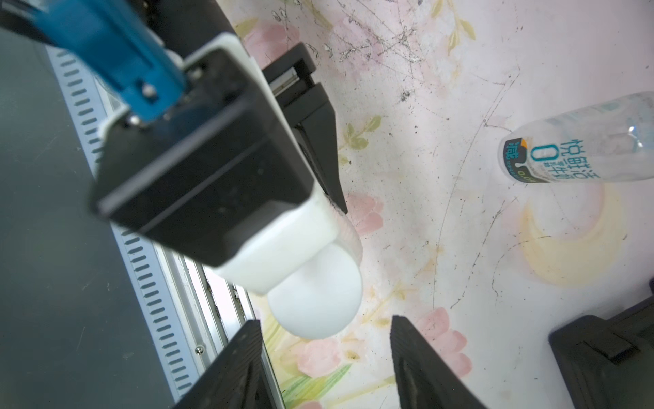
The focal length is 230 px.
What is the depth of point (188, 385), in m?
0.300
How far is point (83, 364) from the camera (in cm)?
29.1
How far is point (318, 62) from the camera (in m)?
0.288
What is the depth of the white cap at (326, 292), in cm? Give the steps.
True size: about 3.6 cm
Edges: (284, 327), (358, 268)
Apparent size = sqrt((358 - 284)^2 + (327 - 268)^2) = 95 px
Depth = focal length * true size / apparent size = 230 * 3.6 / 95 = 8.7 cm
